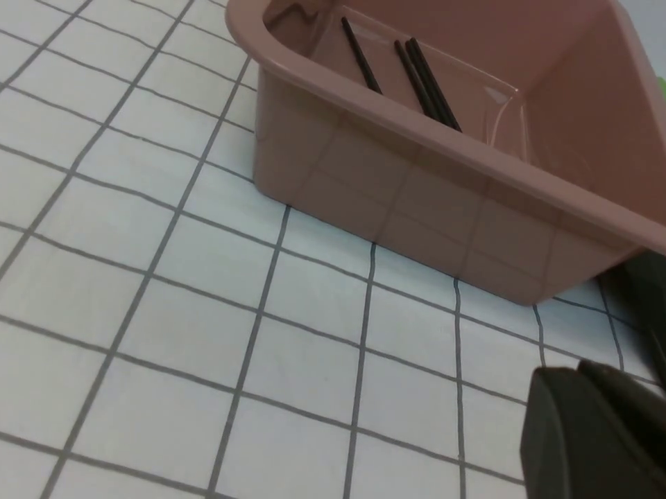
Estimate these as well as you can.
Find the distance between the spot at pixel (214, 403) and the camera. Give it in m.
Around 0.228 meters

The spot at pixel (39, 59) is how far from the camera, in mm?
Around 318 millimeters

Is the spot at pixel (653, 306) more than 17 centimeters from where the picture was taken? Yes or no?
Yes

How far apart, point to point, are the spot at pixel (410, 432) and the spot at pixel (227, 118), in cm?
Around 19.4 centimeters

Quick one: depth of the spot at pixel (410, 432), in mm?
Around 253 millimeters

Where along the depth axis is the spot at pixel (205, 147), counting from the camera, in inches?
Around 12.6 inches

